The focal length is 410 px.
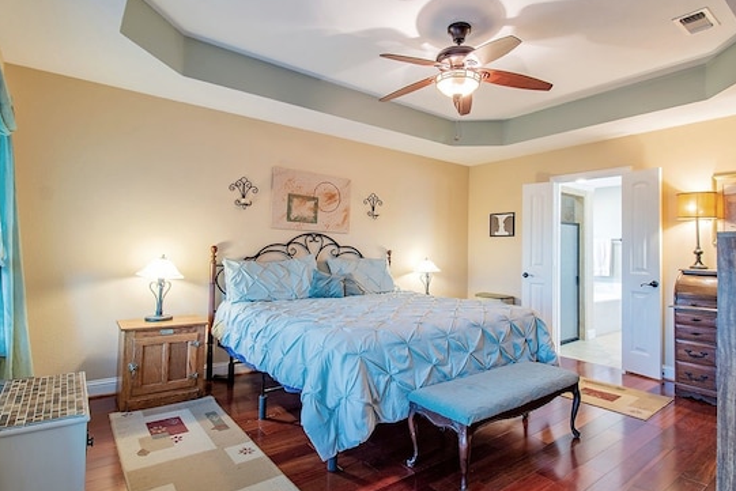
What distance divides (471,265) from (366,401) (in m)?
4.43

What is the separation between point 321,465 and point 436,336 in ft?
3.37

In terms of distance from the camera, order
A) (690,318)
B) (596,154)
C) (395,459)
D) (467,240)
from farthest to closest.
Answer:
(467,240) → (596,154) → (690,318) → (395,459)

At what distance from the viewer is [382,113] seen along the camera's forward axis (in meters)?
4.60

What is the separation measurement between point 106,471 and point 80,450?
1268 mm

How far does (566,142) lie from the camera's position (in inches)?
192

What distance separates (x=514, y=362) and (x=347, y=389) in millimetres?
1412

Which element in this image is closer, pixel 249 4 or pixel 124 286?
pixel 249 4

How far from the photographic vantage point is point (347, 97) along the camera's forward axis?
4311mm

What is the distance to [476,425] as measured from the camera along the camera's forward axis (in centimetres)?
217

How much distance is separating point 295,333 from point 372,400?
708 mm

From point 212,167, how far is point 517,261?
407cm

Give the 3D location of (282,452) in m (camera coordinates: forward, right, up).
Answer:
(2.63, -0.53, -1.29)

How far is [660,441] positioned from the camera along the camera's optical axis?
2754mm

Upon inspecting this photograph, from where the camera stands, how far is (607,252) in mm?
7445

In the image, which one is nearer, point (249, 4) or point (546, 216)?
point (249, 4)

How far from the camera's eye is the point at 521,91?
4.15 metres

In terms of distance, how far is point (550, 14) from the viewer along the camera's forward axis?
2.76 metres

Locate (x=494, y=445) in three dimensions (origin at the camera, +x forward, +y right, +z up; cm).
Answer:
(272, 85, -134)

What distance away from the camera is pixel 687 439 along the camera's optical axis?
2.77 m

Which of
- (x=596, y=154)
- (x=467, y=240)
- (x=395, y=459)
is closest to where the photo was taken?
(x=395, y=459)

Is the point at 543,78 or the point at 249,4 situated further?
the point at 543,78

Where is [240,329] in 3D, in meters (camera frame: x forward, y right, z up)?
(3.40, -1.02, -0.68)
